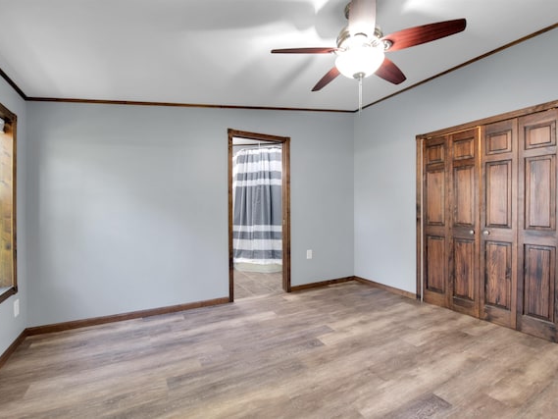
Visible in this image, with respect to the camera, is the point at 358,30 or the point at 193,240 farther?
the point at 193,240

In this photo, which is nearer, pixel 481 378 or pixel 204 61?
pixel 481 378

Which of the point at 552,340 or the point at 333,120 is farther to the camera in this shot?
the point at 333,120

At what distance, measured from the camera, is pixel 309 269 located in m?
3.79

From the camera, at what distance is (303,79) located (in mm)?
2690

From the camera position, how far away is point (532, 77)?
7.54 feet

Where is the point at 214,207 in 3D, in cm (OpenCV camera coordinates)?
(-73, -2, 325)

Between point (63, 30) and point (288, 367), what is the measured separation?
2638 mm

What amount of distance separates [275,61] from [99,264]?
250 centimetres

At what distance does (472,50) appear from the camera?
2.36m

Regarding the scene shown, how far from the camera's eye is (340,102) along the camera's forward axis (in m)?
3.46

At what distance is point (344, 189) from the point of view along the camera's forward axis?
400 centimetres

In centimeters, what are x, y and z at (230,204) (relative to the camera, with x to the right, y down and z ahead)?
(-55, -6, 331)

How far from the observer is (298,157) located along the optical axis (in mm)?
3714

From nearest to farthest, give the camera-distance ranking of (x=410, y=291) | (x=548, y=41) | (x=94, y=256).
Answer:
(x=548, y=41)
(x=94, y=256)
(x=410, y=291)

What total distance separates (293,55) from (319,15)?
45 centimetres

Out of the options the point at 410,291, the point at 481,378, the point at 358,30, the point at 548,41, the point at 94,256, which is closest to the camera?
the point at 358,30

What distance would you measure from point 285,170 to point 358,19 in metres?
2.24

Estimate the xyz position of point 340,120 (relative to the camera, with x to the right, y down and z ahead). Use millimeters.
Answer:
(835, -1209, 3921)

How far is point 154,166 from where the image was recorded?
299 cm

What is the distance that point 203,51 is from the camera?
2138mm

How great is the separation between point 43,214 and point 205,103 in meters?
1.89

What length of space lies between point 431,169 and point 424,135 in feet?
1.21
